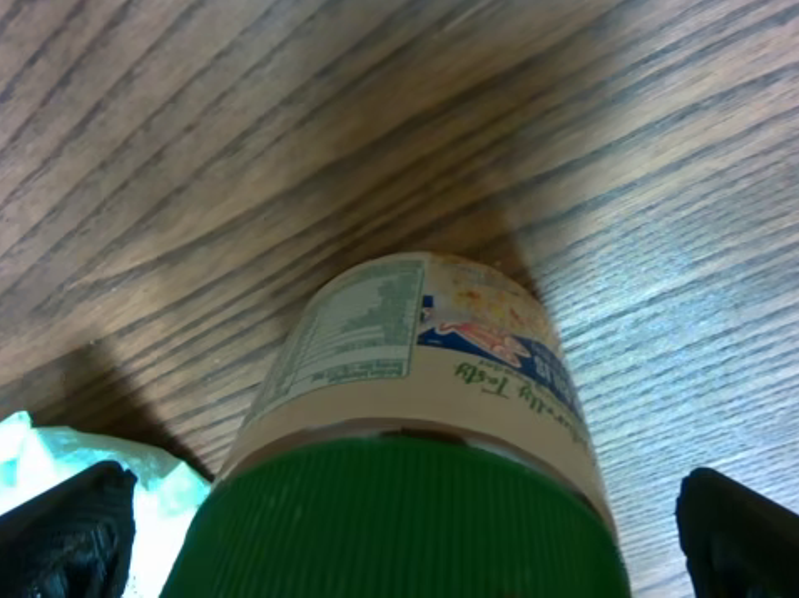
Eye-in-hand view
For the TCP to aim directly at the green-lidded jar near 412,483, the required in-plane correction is 0 millimeters left and 27 millimeters up.
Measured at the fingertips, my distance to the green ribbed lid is 40 millimeters.
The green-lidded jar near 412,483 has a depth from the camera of 61 millimeters.
